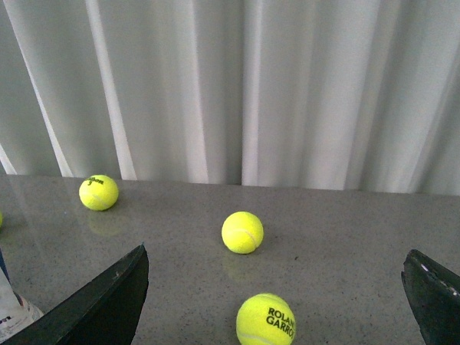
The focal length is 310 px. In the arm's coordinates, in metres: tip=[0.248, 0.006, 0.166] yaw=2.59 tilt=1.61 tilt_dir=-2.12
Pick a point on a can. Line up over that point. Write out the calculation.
Can: pixel (9, 307)
Going straight down, the gripper lands: below the image
Gap right in the image ≈ -0.255 m
Gap up in the image ≈ 0.139 m
Image right, in the arm's axes = (cos(yaw), sin(yaw)) = (cos(2.59), sin(2.59)) = (-0.852, 0.524)
Image up, in the arm's axes = (-sin(yaw), cos(yaw)) = (-0.524, -0.852)
Move = gap right × image right + gap up × image up = -0.255 × (-0.852, 0.524) + 0.139 × (-0.524, -0.852) = (0.144, -0.252) m
Target = tip + move = (0.248, 0.006) + (0.144, -0.252) = (0.392, -0.246) m
Distance to move = √(0.144² + (-0.252)²) = 0.290 m
Lined up before moving (within 0.02 m)? 0.290 ≥ 0.02, so no
